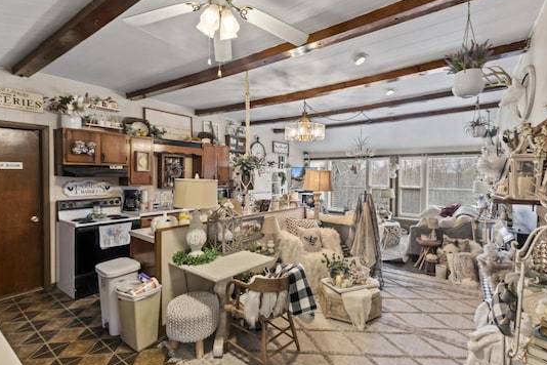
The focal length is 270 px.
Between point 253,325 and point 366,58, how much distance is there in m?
2.93

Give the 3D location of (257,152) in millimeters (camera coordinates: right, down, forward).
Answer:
(-405, -810, 7276)

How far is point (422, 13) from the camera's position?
1.98m

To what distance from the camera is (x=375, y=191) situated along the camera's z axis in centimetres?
806

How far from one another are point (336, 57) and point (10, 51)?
3394mm

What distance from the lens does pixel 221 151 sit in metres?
5.77

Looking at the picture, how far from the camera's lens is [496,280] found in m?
2.46

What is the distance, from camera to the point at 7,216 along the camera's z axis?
349 cm

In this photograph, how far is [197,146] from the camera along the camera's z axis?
210 inches

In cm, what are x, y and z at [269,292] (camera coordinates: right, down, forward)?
(-2, 85, 214)

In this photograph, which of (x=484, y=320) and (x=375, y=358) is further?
(x=375, y=358)

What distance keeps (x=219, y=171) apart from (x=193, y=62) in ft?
9.25

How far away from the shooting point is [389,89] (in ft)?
13.8

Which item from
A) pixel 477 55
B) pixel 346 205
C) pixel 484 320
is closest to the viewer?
pixel 484 320

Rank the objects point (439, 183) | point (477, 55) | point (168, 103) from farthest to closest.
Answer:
point (439, 183), point (168, 103), point (477, 55)

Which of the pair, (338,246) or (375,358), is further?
(338,246)

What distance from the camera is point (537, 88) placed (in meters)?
2.22

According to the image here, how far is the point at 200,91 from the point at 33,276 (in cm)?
338

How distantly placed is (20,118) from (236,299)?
3518mm

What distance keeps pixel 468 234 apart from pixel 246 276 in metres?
3.78

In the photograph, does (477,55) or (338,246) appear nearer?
(477,55)

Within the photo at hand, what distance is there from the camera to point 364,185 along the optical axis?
8279mm

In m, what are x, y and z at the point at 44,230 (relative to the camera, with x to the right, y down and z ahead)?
(-3.01, 0.62, 3.74)
